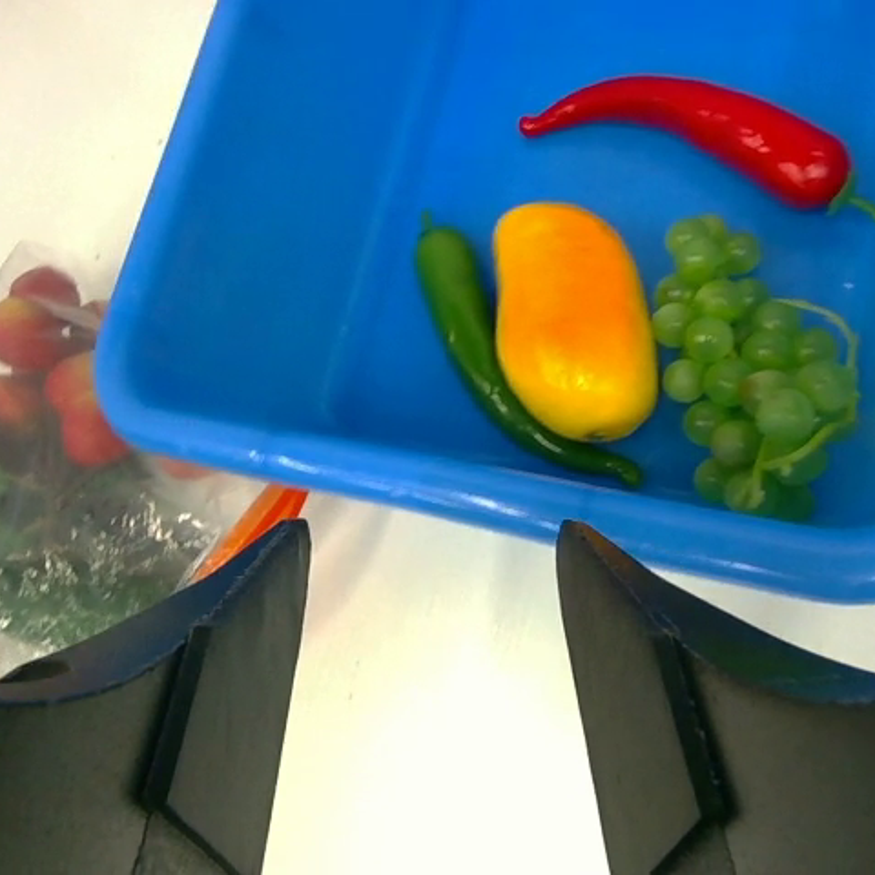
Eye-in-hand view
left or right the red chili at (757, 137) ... right
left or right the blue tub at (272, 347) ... left
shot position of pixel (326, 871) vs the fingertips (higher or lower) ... lower
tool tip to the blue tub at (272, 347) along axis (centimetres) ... 18
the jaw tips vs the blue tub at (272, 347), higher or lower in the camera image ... lower
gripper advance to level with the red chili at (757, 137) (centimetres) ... 22
